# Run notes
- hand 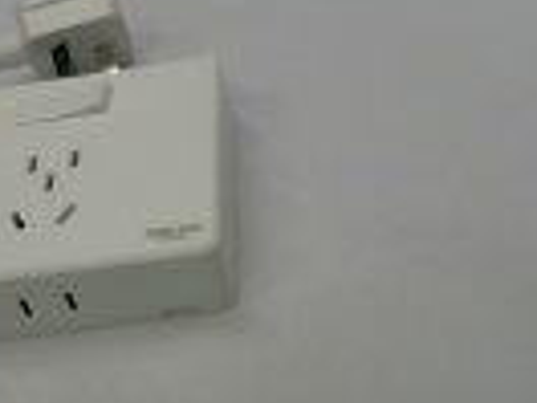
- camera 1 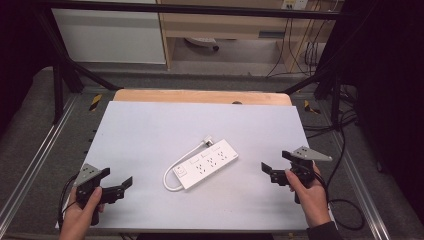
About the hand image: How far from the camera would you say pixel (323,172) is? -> 275 mm or so.
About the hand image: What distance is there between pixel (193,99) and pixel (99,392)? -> Estimated: 93 mm.
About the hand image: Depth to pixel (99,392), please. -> Approximately 228 mm.
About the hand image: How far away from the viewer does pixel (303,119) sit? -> The camera is 295 mm from pixel (303,119).
